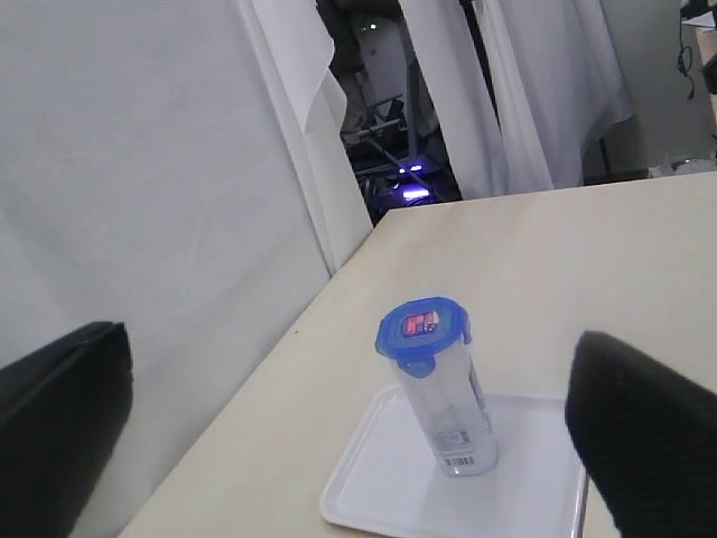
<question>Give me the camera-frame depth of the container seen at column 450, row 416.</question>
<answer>about 52.3 cm</answer>
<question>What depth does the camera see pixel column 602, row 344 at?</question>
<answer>about 9.8 cm</answer>
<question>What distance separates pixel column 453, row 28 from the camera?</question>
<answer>about 102.9 cm</answer>
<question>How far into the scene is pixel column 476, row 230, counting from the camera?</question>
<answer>about 102.9 cm</answer>
